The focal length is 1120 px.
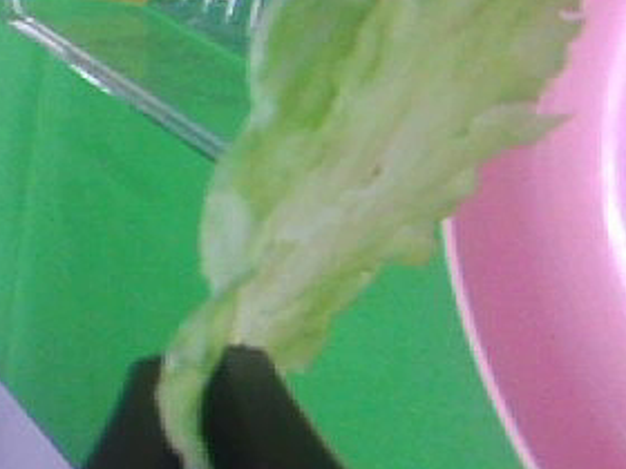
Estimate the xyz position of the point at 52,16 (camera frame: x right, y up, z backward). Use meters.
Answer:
(-0.083, 0.070, -0.347)

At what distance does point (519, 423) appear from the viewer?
9.94 inches

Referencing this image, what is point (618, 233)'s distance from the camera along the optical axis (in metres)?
0.26

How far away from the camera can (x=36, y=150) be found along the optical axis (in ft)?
1.45

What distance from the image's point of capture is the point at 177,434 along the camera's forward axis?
9.9cm

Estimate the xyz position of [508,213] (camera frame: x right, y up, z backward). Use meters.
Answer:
(0.044, 0.005, -0.260)

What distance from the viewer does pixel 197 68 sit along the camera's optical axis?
0.33 m

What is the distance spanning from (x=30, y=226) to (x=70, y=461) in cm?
10.0

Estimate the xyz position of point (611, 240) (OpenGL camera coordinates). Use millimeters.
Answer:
(65, -1, -257)

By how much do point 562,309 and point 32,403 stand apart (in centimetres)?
29.0

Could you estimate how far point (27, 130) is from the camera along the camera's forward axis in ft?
1.46

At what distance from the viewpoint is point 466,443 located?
309 mm

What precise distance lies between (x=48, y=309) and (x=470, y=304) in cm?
24.8

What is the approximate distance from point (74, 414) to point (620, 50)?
0.950 feet

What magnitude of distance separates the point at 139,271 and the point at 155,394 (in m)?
0.30

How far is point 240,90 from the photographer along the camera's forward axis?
0.32 metres

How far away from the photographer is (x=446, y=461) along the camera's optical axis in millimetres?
316
